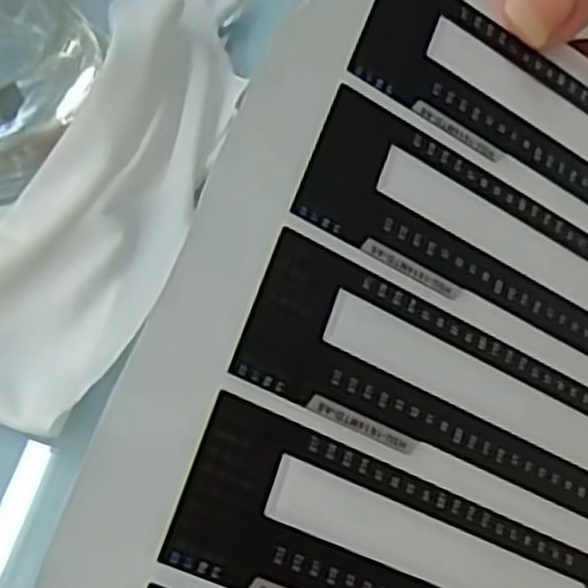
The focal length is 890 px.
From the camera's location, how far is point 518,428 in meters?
0.179

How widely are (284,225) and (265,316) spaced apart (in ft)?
0.058

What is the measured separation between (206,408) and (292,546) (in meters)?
0.028

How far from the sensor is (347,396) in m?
0.165

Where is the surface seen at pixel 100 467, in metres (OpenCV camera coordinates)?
(-0.031, 0.027, 0.143)

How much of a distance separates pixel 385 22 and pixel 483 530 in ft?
0.338

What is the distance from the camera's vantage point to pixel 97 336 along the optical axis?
0.963 feet

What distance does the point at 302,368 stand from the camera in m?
0.161

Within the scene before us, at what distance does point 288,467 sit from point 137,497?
27mm

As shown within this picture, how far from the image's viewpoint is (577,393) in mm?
187

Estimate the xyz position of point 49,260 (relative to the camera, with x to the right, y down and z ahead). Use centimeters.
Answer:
(-8.1, -1.1, 29.6)

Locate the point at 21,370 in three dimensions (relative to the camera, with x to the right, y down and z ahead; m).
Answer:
(-0.087, 0.024, 0.285)

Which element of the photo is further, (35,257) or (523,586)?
(35,257)

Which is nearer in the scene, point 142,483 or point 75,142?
point 142,483

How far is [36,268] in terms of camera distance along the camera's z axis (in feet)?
0.966

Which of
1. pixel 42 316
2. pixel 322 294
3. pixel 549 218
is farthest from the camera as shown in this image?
pixel 42 316

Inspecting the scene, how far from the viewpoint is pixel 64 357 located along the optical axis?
0.289 m

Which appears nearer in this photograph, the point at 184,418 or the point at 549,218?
the point at 184,418

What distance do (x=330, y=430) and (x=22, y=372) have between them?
0.155 m

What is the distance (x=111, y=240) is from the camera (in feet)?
0.987

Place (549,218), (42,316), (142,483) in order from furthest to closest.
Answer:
1. (42,316)
2. (549,218)
3. (142,483)

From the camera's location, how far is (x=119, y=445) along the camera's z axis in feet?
0.477

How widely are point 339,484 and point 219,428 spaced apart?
2.5 centimetres
